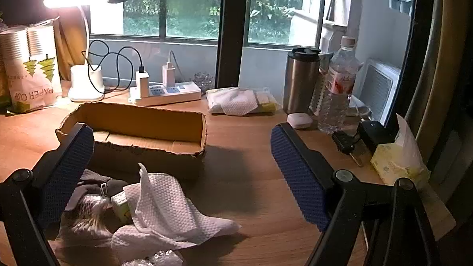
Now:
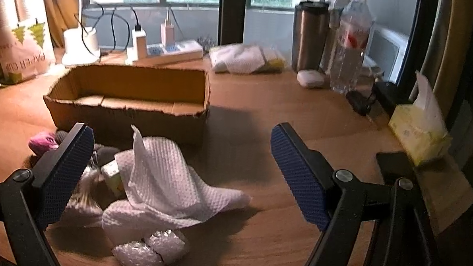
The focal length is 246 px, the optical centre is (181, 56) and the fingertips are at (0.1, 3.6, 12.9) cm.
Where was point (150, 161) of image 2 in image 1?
[154, 193]
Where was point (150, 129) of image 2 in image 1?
[154, 166]
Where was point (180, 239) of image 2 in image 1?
[179, 257]
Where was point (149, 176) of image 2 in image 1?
[153, 206]
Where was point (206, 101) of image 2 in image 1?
[203, 143]
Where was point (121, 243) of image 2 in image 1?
[127, 260]
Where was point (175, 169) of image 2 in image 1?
[175, 200]
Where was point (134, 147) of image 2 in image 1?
[141, 181]
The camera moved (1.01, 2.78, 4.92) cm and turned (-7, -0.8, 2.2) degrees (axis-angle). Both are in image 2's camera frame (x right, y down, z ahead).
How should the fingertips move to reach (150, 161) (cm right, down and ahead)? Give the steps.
In image 1: (154, 193)
Lens distortion: large, but it has little effect on this depth
With the camera's turn undone = (154, 193) rotated by (7, 0.8, -2.2) degrees = (163, 157)
Disparity in x = 163 − 150 = 13 px
Pixels from centre = 163 − 181 = -18 px
Depth = (focal length × move right − pixels from centre × move ahead) / disparity = (246 × 1.01 − (-18) × 4.92) / 13 = (248.46 − (-88.56)) / 13 = 337.02 / 13 = 25.9 cm
Right of the camera ≈ -3.5 cm
Down from the camera ≈ 12.0 cm
Offset = (right, down, depth) − fingertips = (-3.5, 12.0, 25.9) − (0.1, 3.6, 12.9) = (-3.6, 8.4, 13.0) cm
Between the fingers? no
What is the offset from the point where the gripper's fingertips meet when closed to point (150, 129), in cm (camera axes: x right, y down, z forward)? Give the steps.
In image 1: (154, 166)
Lens distortion: too large to triangulate
Estimated depth ≈ 34.4 cm
Right of the camera ≈ -4.5 cm
Down from the camera ≈ 10.7 cm
Offset = (right, down, depth) − fingertips = (-4.5, 10.7, 34.4) − (0.1, 3.6, 12.9) = (-4.6, 7.1, 21.5) cm
Between the fingers? no
